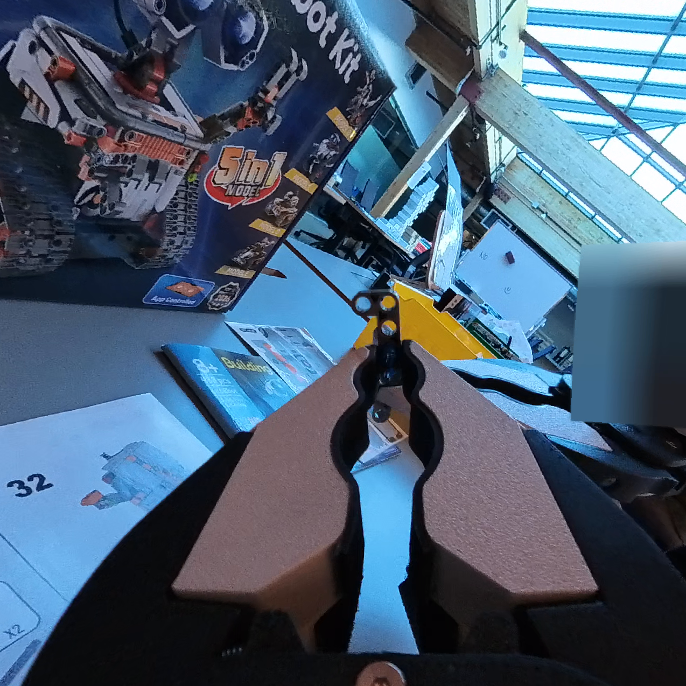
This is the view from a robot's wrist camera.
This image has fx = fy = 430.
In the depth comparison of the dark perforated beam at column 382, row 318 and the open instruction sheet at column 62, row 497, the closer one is the dark perforated beam.
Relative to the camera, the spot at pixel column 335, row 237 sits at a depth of 477.5 cm.
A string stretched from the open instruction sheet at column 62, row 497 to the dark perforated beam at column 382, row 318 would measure 13.3 cm.
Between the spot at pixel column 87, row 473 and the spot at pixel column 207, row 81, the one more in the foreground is the spot at pixel column 87, row 473.
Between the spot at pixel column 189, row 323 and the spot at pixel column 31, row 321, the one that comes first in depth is the spot at pixel column 31, row 321.
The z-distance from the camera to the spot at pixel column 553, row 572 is 5.9 cm.
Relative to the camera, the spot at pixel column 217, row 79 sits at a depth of 23.2 cm.
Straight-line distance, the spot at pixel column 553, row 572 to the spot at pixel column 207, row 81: 24.7 cm.
